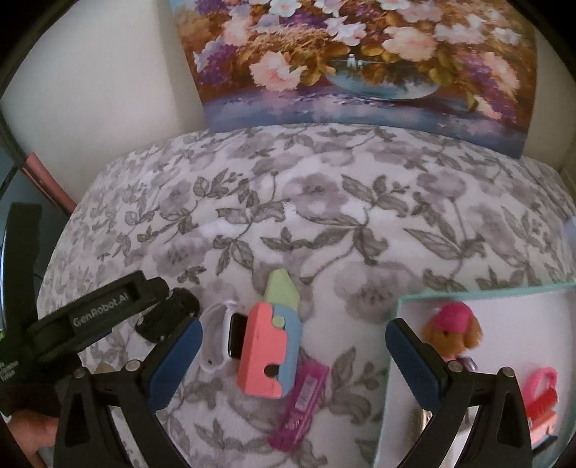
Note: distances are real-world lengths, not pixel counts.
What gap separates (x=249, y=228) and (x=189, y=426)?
0.21 meters

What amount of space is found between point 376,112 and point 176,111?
0.43 m

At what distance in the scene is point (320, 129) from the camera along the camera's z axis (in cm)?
29.5

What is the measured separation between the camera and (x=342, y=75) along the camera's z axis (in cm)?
23.2

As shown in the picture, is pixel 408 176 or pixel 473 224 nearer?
pixel 473 224

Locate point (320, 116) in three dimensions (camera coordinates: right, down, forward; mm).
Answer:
(45, -214, 295)

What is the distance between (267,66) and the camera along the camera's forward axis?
0.791 ft

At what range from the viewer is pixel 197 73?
0.26 m

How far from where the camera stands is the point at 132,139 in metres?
0.45

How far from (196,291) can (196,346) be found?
0.403 ft

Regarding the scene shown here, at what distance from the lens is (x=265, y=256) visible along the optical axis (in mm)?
207

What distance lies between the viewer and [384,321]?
15.9 centimetres

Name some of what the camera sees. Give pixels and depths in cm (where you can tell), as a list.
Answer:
- pink toy (540, 399)
- flower painting (360, 65)
- magenta lead case (300, 403): 13.3 cm
- plush dog (455, 329): 11.0 cm
- white smartwatch (225, 338): 14.6 cm
- mint-rimmed white tray (486, 296)

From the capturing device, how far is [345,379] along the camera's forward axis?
0.14 metres

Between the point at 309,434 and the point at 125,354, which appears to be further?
the point at 125,354

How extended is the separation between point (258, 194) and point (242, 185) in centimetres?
3.1

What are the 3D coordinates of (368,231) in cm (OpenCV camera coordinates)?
(7.2, -2.1, 19.8)

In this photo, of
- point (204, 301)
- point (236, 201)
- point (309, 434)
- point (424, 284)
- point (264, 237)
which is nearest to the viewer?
point (309, 434)
